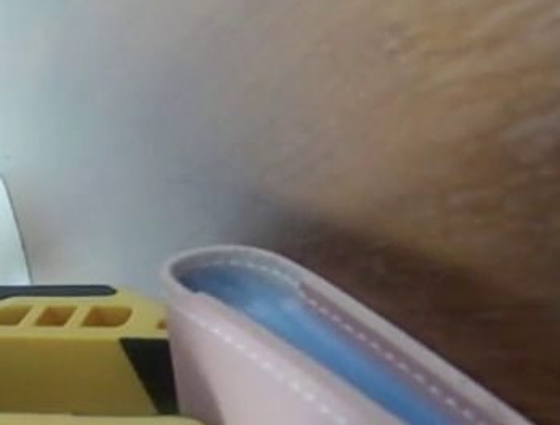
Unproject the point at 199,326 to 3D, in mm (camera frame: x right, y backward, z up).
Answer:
(-12, -97, -16)

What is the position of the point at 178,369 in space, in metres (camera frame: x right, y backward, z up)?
(-0.016, -0.105, -0.025)

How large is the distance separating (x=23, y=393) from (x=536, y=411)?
98 mm

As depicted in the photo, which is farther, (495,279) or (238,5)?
(238,5)

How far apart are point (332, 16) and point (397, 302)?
40 millimetres

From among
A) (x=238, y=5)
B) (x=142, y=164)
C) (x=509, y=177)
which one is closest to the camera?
(x=509, y=177)

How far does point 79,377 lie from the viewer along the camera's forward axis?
0.399 feet

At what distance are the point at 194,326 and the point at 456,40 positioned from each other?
5.5 centimetres

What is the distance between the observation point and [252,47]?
0.110m

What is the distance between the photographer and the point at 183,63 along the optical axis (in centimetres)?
13.4

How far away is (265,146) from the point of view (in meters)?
0.113

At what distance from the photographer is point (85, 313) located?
0.423ft

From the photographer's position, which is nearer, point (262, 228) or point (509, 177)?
point (509, 177)

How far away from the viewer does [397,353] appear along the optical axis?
0.081 metres

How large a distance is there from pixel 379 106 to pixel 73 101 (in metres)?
0.158

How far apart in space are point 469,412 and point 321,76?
0.050 metres

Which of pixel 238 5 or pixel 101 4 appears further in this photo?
pixel 101 4

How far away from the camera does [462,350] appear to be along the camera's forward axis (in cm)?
8.0

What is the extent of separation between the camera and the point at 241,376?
0.295ft

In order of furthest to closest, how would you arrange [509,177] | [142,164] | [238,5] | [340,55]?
[142,164]
[238,5]
[340,55]
[509,177]

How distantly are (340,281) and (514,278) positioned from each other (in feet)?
0.116

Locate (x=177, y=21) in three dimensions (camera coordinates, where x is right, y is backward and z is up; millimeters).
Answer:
(-20, -133, 39)

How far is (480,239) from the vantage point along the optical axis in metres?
0.074
